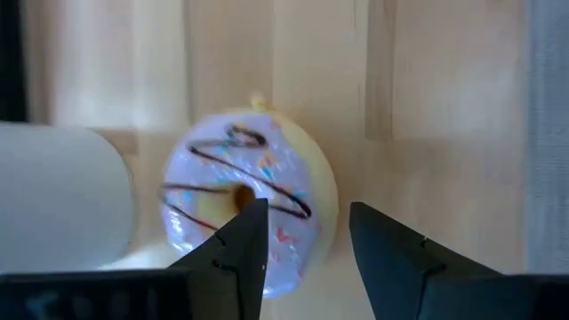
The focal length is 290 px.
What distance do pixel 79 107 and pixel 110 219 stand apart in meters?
0.100

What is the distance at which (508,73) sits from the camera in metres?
0.119

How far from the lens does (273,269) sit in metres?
0.122

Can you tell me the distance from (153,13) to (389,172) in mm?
178

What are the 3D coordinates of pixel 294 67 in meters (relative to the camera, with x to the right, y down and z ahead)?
(0.004, -0.051, 0.153)

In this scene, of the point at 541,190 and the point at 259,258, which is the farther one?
the point at 541,190

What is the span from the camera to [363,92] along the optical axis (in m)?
0.141

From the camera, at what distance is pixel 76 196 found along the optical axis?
159 millimetres

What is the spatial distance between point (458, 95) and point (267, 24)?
10.3cm

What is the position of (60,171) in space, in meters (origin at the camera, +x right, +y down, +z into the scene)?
(-0.123, 0.004, 0.155)

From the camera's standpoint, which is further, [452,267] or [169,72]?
[169,72]

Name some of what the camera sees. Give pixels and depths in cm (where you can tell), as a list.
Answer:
- pale lilac-frosted donut (244, 204)
- white pot (61, 196): 15.2 cm

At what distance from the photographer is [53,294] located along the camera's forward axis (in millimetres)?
35

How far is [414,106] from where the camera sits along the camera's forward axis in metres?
0.132

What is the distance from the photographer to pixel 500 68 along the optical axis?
119mm

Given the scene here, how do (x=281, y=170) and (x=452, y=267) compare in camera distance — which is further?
(x=281, y=170)

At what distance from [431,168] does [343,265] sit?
0.064 m

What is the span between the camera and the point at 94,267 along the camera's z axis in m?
0.176
